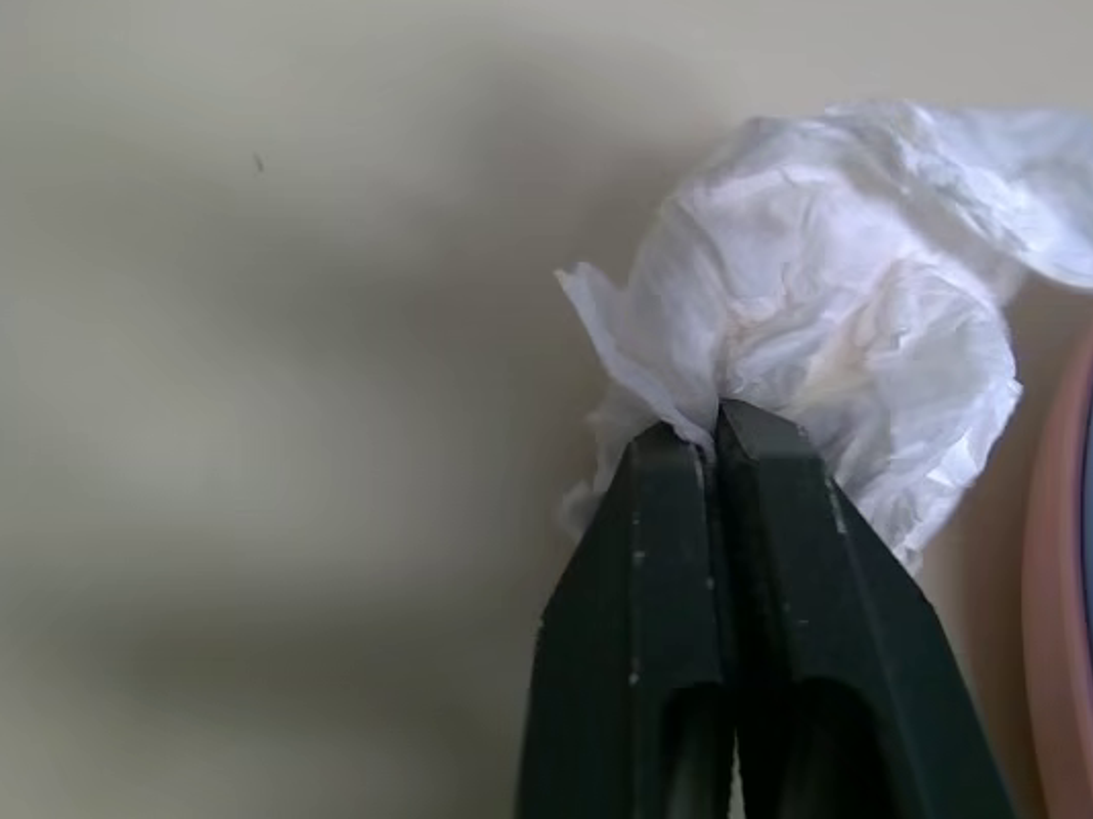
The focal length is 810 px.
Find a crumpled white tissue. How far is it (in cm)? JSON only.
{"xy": [846, 345], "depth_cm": 10.1}
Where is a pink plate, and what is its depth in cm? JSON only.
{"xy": [1051, 621], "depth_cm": 10.0}
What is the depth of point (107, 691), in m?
0.080
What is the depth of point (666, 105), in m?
0.145
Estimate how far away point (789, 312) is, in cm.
10.1
